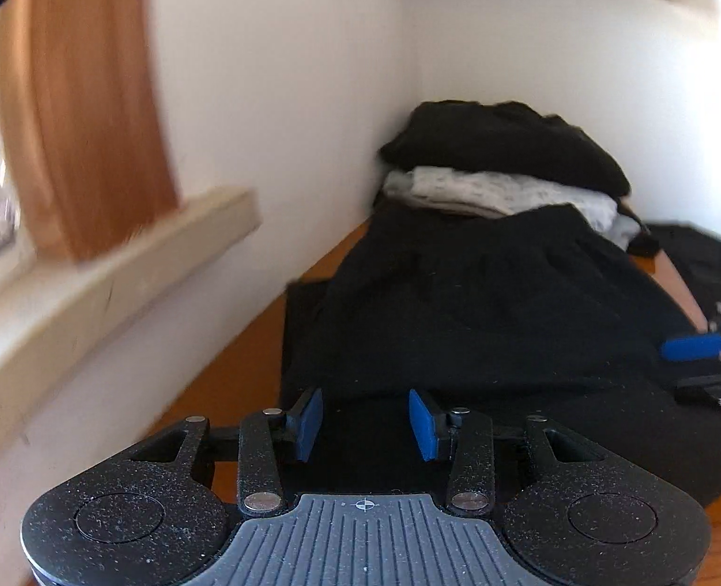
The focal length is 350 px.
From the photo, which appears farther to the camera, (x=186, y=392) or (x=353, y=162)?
(x=353, y=162)

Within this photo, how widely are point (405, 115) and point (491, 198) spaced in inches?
10.04

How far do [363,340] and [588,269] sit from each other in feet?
0.506

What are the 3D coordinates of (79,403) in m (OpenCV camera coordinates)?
(-0.156, 0.058, 0.141)

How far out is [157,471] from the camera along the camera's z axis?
2.35 inches

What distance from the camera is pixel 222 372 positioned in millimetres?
232

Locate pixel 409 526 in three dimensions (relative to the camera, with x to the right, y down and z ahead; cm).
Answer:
(0.8, 3.9, 5.0)

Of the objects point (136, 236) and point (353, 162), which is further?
point (353, 162)

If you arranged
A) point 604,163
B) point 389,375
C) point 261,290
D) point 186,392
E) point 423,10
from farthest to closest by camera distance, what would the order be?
point 423,10 > point 604,163 > point 261,290 > point 186,392 > point 389,375

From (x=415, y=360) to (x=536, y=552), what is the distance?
10.5 cm

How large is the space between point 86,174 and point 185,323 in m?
0.121

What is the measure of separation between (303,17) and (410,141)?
214mm

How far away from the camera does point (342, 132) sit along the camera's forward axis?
1.203ft

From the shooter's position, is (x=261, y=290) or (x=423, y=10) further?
(x=423, y=10)

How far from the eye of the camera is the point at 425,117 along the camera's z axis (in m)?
0.454

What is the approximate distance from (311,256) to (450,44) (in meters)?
0.518

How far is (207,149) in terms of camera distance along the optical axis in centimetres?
20.5

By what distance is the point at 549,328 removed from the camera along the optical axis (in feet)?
0.514

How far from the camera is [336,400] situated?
0.439 feet

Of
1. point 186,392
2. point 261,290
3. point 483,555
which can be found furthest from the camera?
point 261,290

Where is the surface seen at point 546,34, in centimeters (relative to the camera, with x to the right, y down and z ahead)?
(33.5, -47.9, 44.5)

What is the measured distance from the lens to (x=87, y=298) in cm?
11.6

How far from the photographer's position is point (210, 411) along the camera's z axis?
0.664ft
